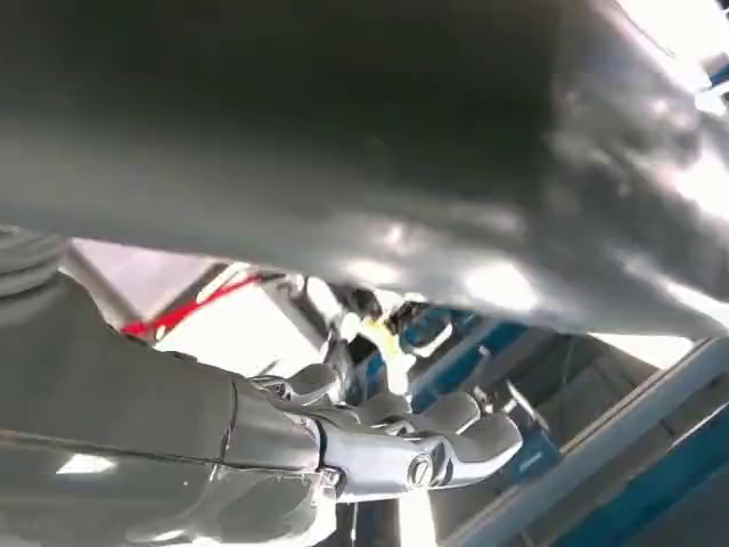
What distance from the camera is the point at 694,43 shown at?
453.2cm

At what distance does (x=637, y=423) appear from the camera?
87.54 inches

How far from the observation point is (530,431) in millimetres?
2129

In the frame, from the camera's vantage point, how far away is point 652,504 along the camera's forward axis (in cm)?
200.9

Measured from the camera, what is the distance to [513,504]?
2.304 metres

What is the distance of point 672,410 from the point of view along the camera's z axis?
221.0cm
